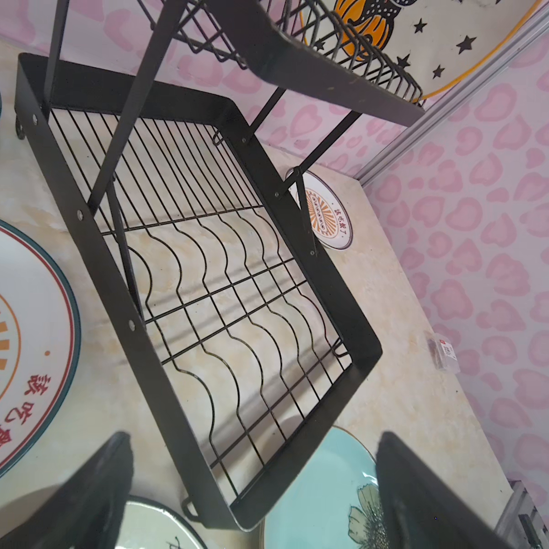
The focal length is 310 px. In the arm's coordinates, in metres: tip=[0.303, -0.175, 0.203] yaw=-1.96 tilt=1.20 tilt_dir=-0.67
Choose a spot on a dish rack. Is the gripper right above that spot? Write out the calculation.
Dish rack: pixel (252, 347)
Where the gripper would land: (93, 493)
Error right in the picture: about 0.128 m
Error up in the picture: about 0.129 m
Picture right, in the arm's axes = (cos(yaw), sin(yaw)) = (cos(-1.96), sin(-1.96)) = (-0.379, -0.925)
Picture up, in the arm's axes = (-sin(yaw), cos(yaw)) = (0.925, -0.379)
Move = error right * picture right + error up * picture up = 0.128 * (-0.379, -0.925) + 0.129 * (0.925, -0.379) = (0.071, -0.167) m
New position = tip + move = (0.303, -0.175) + (0.071, -0.167) = (0.374, -0.342) m
Distance to move = sqrt(0.071^2 + (-0.167)^2) = 0.181 m
Lined up (within 0.02 m)? 0.181 >= 0.02, so no
